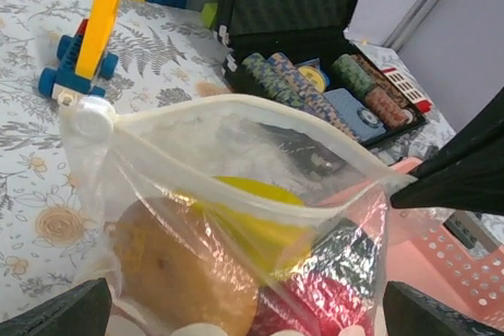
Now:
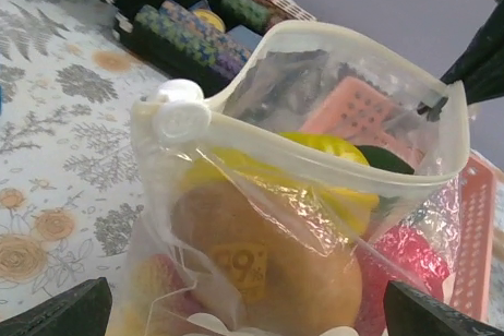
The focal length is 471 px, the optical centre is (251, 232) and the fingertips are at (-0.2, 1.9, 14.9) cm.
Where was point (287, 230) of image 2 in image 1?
[175, 233]
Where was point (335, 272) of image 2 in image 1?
[221, 283]
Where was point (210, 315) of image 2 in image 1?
[128, 301]
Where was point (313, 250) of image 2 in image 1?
[201, 258]
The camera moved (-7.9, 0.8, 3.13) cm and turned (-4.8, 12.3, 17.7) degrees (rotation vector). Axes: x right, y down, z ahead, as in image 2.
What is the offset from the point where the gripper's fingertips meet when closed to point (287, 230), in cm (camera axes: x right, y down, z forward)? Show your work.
In image 1: (175, 233)
Lens distortion: small
Without the rotation = (175, 233) rotated by (4.8, -12.3, -17.7) degrees = (65, 234)
Shift in x = 65 - 287 = -222 px
Pixels from centre = 65 - 251 = -186 px
Depth = (focal length * move right - pixels from centre * move ahead) / shift = (471 * (-7.9) - (-186) * 3.13) / (-222) = (-3720.9 - (-582.18)) / (-222) = -3138.72 / (-222) = 14.1 cm
Right of the camera = (x - centre x) * depth / focal length = (287 - 251) * 14.1 / 471 = 1.1 cm
Down from the camera = (y - centre y) * depth / focal length = (230 - 232) * 14.1 / 471 = -0.1 cm
Offset = (right, down, depth) - fingertips = (1.1, -0.1, 14.1) - (-0.2, 1.9, 14.9) = (1.3, -2.0, -0.8) cm
Between the fingers? no
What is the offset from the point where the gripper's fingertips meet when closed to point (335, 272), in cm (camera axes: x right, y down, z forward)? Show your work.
In image 1: (221, 283)
Lens distortion: small
Without the rotation = (221, 283) rotated by (4.8, -12.3, -17.7) degrees = (130, 268)
Shift in x = 130 - 335 = -205 px
Pixels from centre = 130 - 251 = -121 px
Depth = (focal length * move right - pixels from centre * move ahead) / shift = (471 * (-7.9) - (-121) * 3.13) / (-205) = (-3720.9 - (-378.73)) / (-205) = -3342.17 / (-205) = 16.3 cm
Right of the camera = (x - centre x) * depth / focal length = (335 - 251) * 16.3 / 471 = 2.9 cm
Down from the camera = (y - centre y) * depth / focal length = (272 - 232) * 16.3 / 471 = 1.4 cm
Offset = (right, down, depth) - fingertips = (2.9, 1.4, 16.3) - (-0.2, 1.9, 14.9) = (3.1, -0.5, 1.4) cm
Between the fingers? maybe
